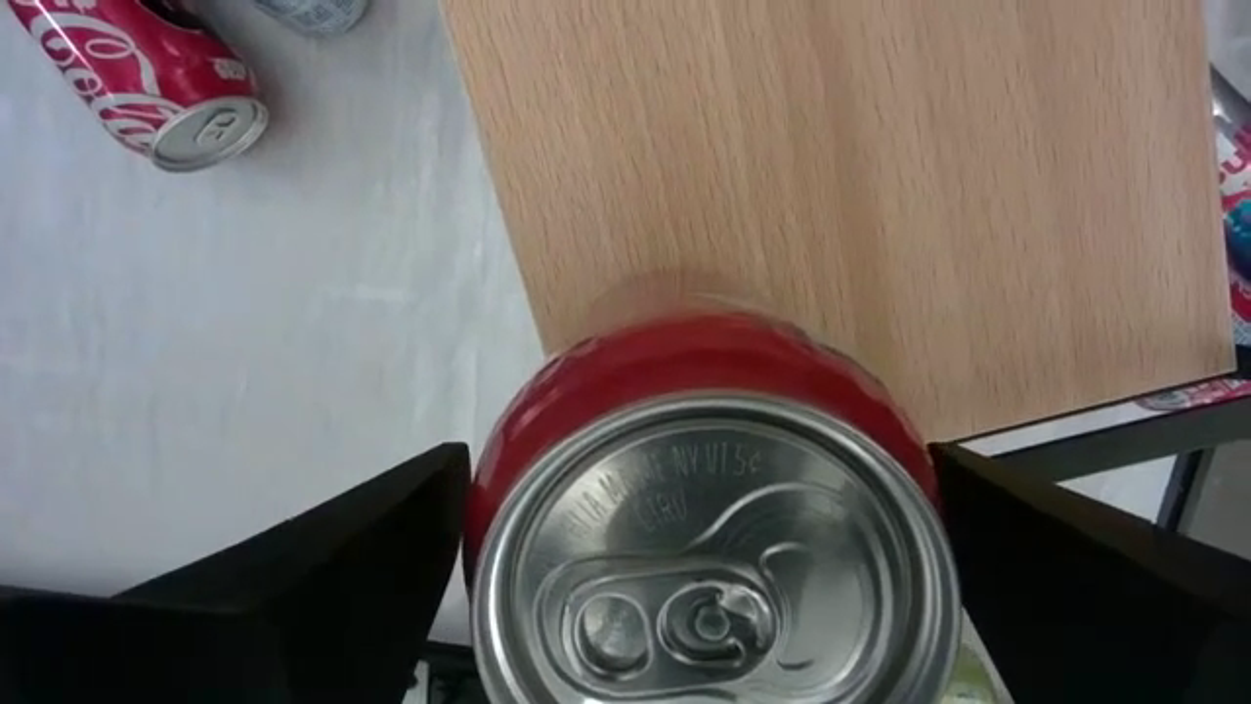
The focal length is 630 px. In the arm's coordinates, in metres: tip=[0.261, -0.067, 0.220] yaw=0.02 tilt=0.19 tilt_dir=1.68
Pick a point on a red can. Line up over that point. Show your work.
Red can: at (714, 528)
Spot straight below the gripper: (689, 468)
Gap right in the picture ≈ 0.001 m
Gap up in the picture ≈ 0.005 m (as if seen from straight overhead; perspective puts the point's pixel below the landing spot)
Picture right, in the arm's axes = (cos(yaw), sin(yaw)) = (cos(0.02), sin(0.02)) = (1.000, 0.020)
Picture up, in the arm's axes = (-sin(yaw), cos(yaw)) = (-0.020, 1.000)
Move = gap right · picture right + gap up · picture up = 0.001 · (1.000, 0.020) + 0.005 · (-0.020, 1.000) = (0.001, 0.005) m
Goal = tip + move = (0.261, -0.067) + (0.001, 0.005) = (0.262, -0.062) m
Length of the move = √(0.001² + 0.005²) = 0.005 m
Lined up already (within 0.02 m)? 0.005 < 0.02, so yes
